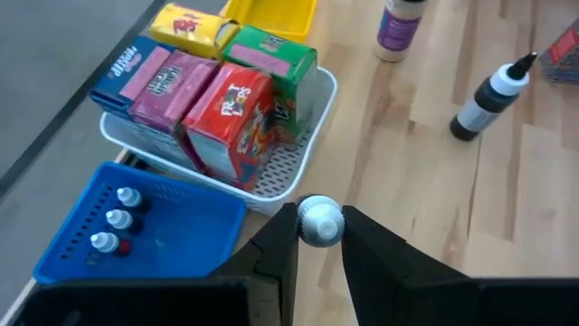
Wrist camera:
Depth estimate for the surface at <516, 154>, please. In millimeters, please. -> It's roughly 339 millimeters from the lens.
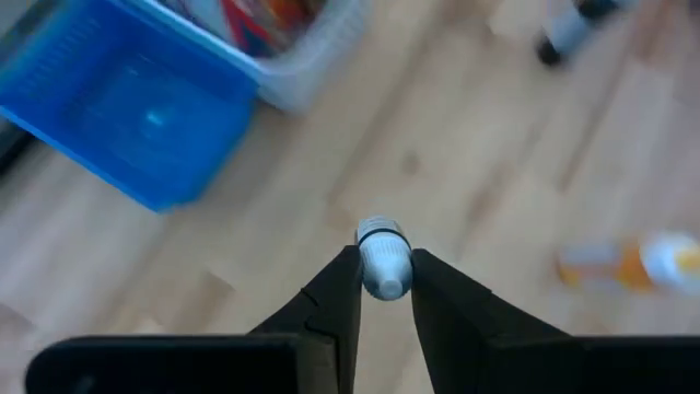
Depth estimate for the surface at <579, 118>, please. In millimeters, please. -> It's roughly 313 millimeters from the lens.
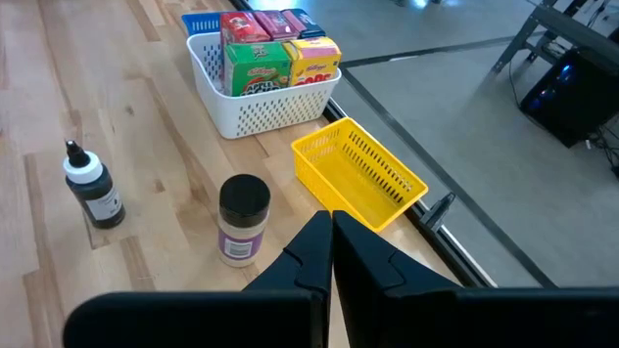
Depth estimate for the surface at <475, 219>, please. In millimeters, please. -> It's roughly 1596 millimeters from the lens.
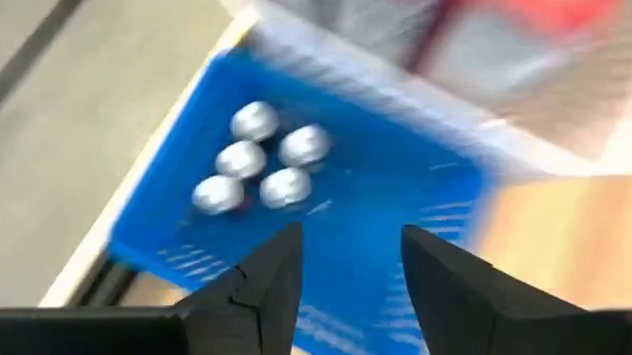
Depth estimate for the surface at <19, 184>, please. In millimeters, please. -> It's roughly 1082 millimeters from the lens.
